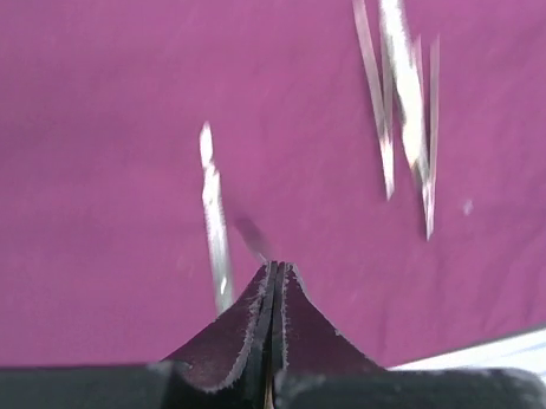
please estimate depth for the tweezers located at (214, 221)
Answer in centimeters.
29.0
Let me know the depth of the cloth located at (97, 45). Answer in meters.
0.248
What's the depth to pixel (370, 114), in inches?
11.2
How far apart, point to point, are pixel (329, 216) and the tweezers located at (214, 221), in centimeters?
7.4
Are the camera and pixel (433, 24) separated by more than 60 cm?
No
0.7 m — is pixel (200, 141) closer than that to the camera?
Yes
